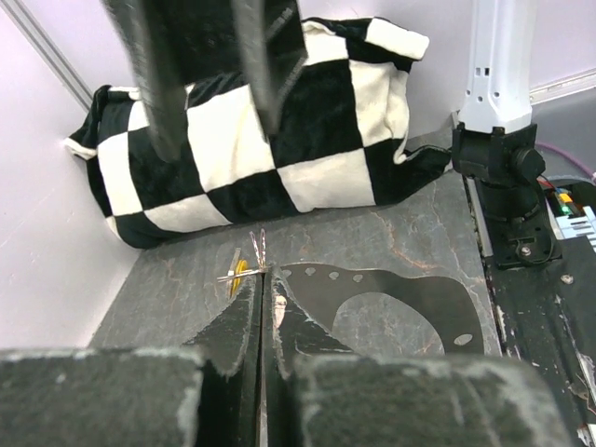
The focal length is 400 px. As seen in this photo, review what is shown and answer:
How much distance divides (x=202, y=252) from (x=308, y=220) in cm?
23.6

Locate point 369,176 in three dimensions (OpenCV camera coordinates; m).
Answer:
(0.114, -0.076, 0.663)

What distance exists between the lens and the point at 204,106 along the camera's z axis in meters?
0.70

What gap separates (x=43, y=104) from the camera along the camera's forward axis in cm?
80.0

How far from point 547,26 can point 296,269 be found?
57.5 centimetres

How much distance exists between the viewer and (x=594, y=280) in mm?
454

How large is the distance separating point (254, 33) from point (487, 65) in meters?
0.38

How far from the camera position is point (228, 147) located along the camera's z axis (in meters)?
0.69

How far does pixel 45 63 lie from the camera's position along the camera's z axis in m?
0.82

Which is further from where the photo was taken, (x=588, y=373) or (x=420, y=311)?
(x=420, y=311)

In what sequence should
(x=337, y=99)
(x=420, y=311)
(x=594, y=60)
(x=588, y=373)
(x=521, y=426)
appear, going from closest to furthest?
(x=521, y=426), (x=588, y=373), (x=420, y=311), (x=337, y=99), (x=594, y=60)

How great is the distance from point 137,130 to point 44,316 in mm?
391

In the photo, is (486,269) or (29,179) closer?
(486,269)

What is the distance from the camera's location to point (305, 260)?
67.3 cm

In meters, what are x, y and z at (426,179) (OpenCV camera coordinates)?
(0.211, -0.073, 0.685)

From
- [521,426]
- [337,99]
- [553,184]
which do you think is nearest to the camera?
[521,426]

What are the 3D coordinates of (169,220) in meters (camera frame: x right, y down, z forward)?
(-0.257, -0.007, 0.788)

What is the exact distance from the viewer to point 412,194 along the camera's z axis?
684 millimetres

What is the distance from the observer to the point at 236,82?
0.69m

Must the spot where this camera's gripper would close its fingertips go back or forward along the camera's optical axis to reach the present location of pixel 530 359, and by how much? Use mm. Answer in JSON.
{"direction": "forward", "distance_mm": 275}

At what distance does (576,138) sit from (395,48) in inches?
11.88

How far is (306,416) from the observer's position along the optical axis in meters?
0.03

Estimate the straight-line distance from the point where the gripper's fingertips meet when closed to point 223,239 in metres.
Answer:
0.69

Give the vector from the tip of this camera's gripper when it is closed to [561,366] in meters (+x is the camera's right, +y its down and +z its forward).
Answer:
(0.268, 0.120, 0.260)

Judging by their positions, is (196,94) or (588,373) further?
(196,94)

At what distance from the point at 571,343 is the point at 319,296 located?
30.1 cm

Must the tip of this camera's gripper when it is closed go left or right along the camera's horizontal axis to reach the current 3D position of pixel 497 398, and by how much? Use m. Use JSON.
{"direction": "right", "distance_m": 0.029}
